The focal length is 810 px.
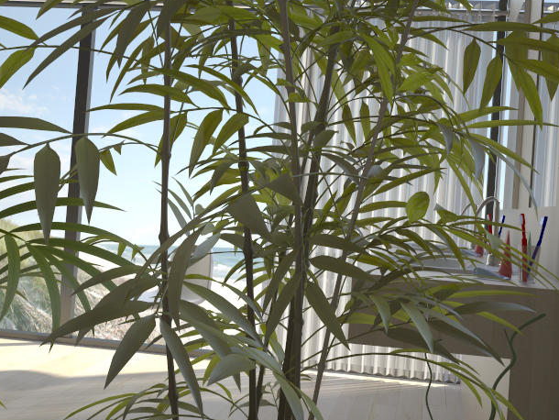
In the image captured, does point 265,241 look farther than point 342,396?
No

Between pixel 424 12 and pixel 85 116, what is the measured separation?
2.11m

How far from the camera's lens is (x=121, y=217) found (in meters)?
14.9

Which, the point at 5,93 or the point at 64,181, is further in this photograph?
the point at 5,93

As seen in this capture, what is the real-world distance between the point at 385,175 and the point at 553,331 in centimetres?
119

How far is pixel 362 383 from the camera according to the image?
14.4ft

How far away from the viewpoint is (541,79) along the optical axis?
9.29ft

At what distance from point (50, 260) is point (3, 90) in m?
14.1

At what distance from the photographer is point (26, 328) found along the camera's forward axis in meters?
14.5

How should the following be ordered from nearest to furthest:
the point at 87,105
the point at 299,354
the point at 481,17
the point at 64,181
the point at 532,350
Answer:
the point at 299,354 < the point at 64,181 < the point at 532,350 < the point at 481,17 < the point at 87,105

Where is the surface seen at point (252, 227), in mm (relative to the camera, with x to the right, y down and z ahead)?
(-20, 13, 595)

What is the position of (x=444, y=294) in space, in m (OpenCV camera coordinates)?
(0.19, 0.10, 0.93)

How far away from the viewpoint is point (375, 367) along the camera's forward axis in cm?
450

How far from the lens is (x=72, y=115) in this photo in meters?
14.6

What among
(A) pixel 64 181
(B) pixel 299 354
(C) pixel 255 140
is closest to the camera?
(B) pixel 299 354

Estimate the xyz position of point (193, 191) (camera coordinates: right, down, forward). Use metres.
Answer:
(-1.59, -0.35, 15.14)

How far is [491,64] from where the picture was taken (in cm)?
86

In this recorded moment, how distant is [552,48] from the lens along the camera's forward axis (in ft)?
2.58

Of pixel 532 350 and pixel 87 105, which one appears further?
pixel 87 105

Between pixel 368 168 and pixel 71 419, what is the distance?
112 inches

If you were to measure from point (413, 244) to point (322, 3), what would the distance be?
10.1 feet

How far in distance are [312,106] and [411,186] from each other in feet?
2.34

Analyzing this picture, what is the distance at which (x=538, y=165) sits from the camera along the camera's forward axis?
2757mm
